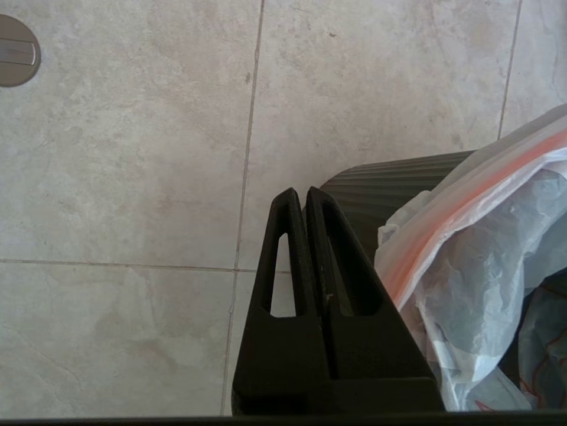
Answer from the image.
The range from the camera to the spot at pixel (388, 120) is 43.8 centimetres.
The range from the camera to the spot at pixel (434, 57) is 44.6 centimetres.
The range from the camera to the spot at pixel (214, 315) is 40.5 centimetres.
